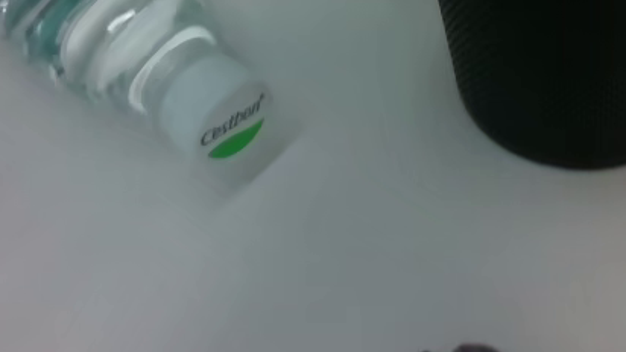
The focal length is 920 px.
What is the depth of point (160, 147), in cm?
31.9
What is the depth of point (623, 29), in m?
0.22
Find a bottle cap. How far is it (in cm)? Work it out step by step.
Position in the image: (216, 103)
Edges: (177, 146), (250, 73)
Apparent size = sqrt((250 - 177)**2 + (146 - 73)**2) = 103 px
Physical size ~ 3.1 cm
Depth = focal length * physical size / apparent size = 920 * 3.1 / 103 = 27.7 cm
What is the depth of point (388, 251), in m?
0.28
